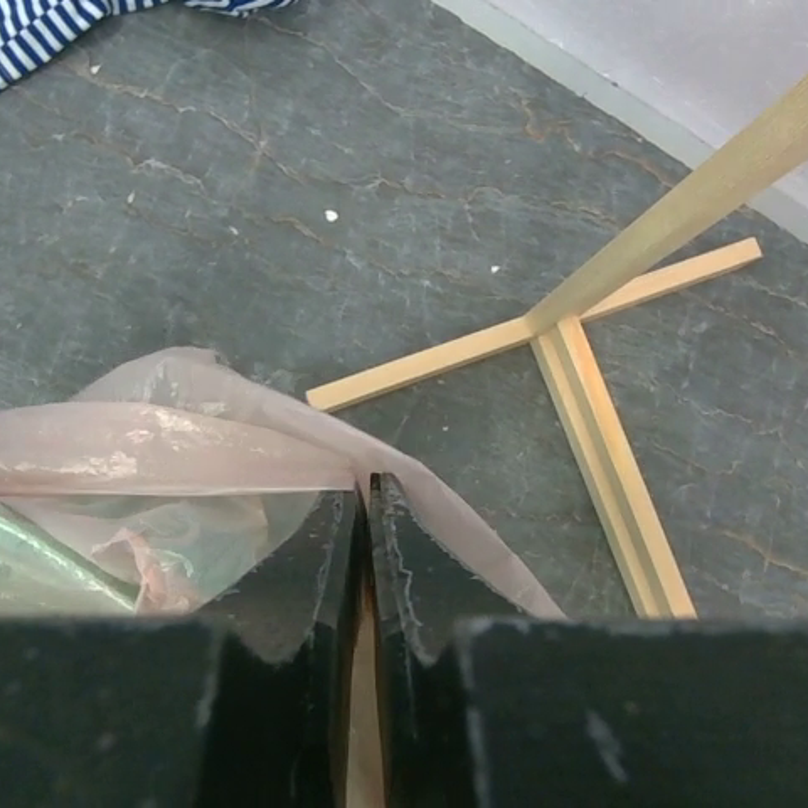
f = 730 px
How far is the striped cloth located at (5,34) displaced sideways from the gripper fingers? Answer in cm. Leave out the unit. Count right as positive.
-20.0

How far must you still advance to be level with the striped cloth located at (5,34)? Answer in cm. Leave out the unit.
32.8

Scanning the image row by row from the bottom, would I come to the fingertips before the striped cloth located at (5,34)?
yes

